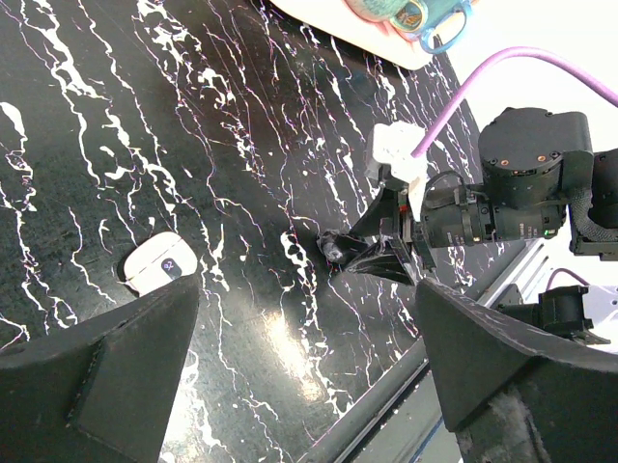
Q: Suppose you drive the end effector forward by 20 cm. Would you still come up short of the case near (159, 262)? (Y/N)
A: N
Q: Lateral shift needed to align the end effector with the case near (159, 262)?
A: Left 117 mm
